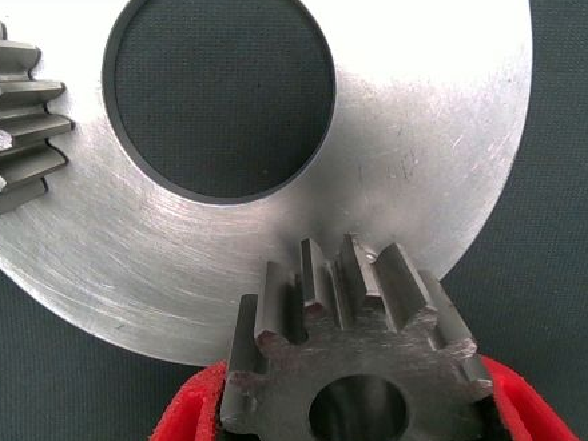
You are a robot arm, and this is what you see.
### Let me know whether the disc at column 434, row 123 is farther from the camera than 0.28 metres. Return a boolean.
False

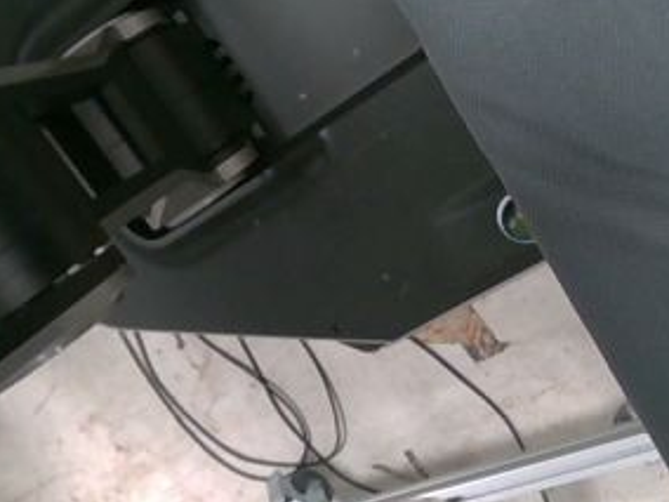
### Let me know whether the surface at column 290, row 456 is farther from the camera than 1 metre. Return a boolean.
True

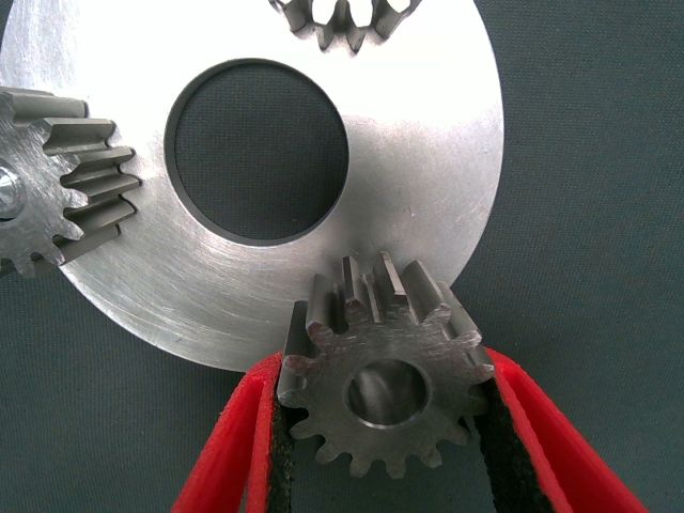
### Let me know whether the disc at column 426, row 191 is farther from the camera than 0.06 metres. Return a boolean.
True

